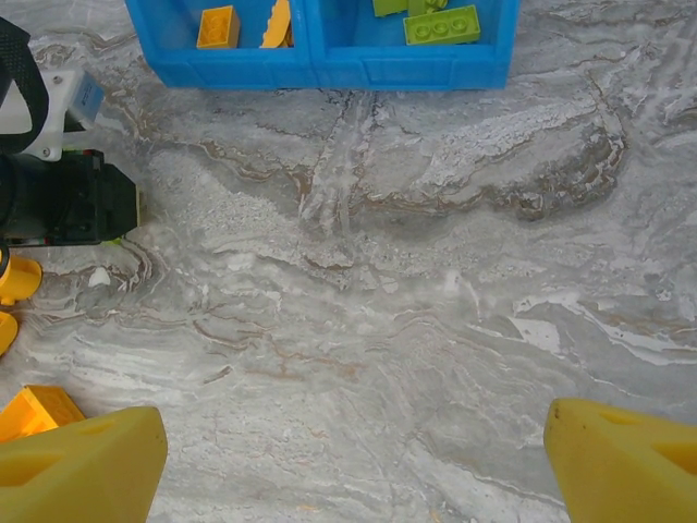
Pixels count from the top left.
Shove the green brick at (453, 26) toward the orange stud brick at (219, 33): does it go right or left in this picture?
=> left
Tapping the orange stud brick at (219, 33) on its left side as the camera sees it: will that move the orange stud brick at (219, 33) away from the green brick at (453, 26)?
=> no
